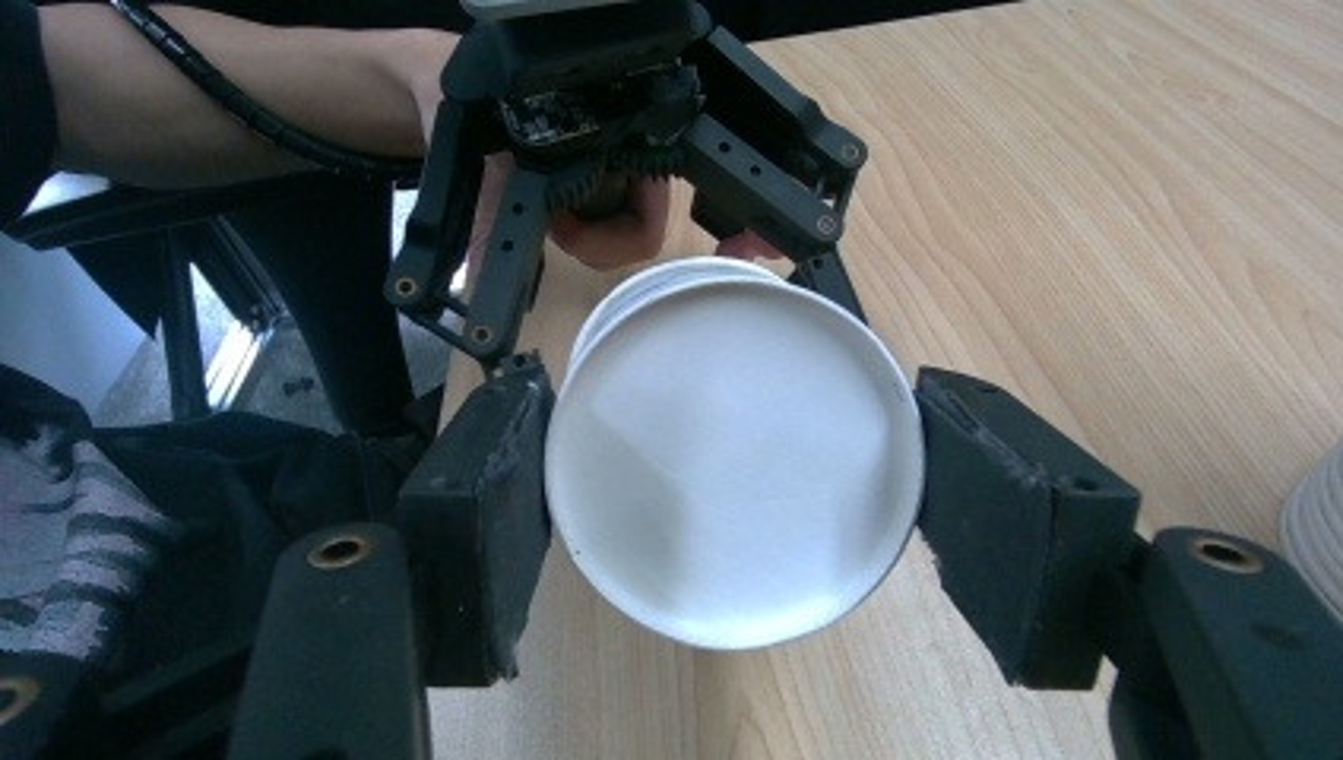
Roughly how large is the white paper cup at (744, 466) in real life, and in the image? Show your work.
Actual size: about 4.9 cm
Opposite edges: (569, 384), (904, 542)
Size in the image = sqrt((904 - 569)^2 + (542 - 384)^2) = 370 px
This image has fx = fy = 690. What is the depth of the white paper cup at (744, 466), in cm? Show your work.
Distance from the camera = focal length * actual size / size in the image = 690 * 4.9 / 370 = 9.1 cm
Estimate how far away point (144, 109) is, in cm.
29.4
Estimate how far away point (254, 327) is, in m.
1.483
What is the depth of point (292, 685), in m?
0.051
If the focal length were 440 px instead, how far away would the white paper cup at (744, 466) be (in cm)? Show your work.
Distance from the camera = focal length * actual size / size in the image = 440 * 4.9 / 370 = 5.8 cm
